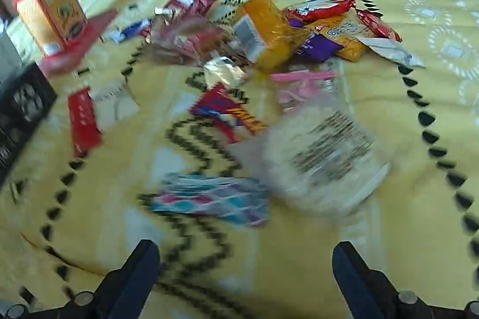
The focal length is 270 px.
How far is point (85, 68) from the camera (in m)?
0.32
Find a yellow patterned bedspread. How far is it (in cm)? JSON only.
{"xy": [444, 128], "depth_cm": 18.6}
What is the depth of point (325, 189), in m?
0.15
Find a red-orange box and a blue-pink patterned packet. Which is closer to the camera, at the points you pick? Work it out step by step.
Red-orange box: pixel (51, 11), depth ≈ 26.7 cm
Blue-pink patterned packet: pixel (213, 200), depth ≈ 16.7 cm
Comparison: 16.7 < 26.7
Closer to the camera: blue-pink patterned packet
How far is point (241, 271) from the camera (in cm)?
14.3
